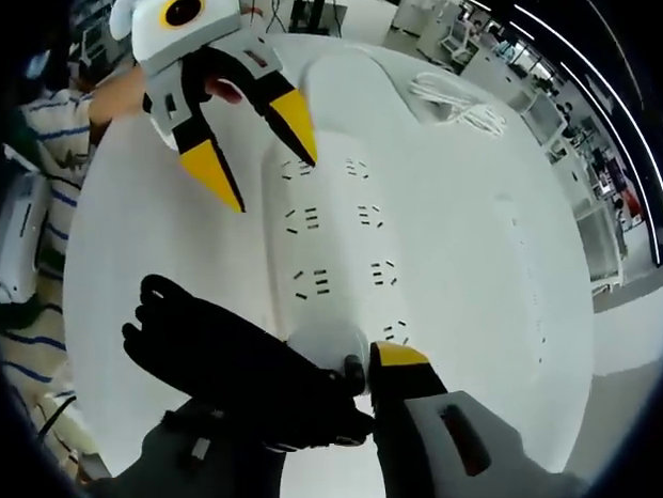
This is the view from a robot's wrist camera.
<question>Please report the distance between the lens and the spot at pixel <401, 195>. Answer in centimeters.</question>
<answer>23.4 centimeters.</answer>
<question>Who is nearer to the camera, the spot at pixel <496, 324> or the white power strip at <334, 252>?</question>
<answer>The white power strip at <334, 252>.</answer>
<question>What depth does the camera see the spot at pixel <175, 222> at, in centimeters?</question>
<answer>16.3 centimeters.</answer>
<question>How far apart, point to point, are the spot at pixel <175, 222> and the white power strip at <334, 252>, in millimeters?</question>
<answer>140 millimeters.</answer>
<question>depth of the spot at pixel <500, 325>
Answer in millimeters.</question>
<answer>209 millimeters.</answer>
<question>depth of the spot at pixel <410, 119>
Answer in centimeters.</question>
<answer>28.3 centimeters.</answer>
